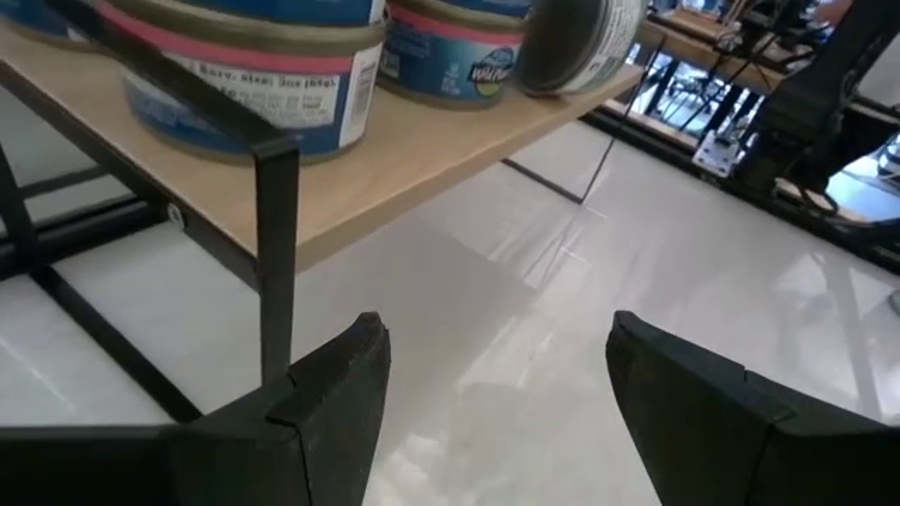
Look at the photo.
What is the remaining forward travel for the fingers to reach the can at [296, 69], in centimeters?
Around 4.7 centimeters.

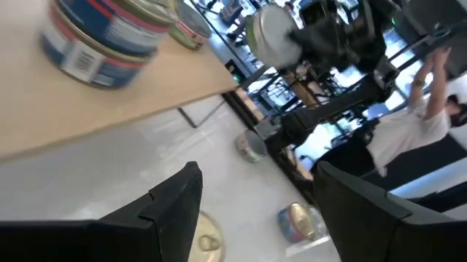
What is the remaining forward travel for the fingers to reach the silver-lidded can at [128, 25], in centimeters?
Around 8.6 centimeters.

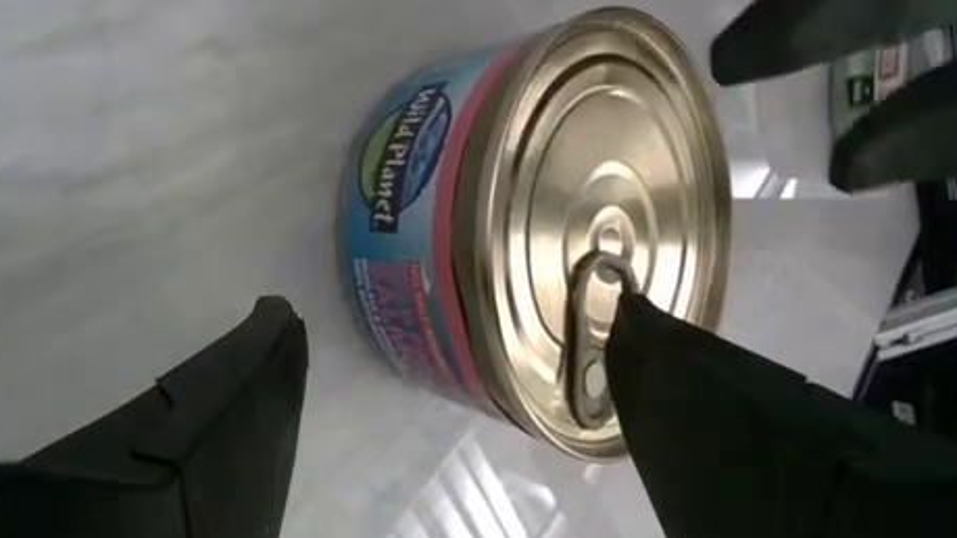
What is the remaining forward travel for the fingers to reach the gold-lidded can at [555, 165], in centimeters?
Around 1.8 centimeters.

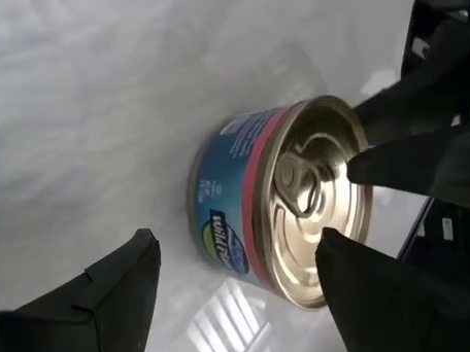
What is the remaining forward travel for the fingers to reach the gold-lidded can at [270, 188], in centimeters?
Around 1.1 centimeters.

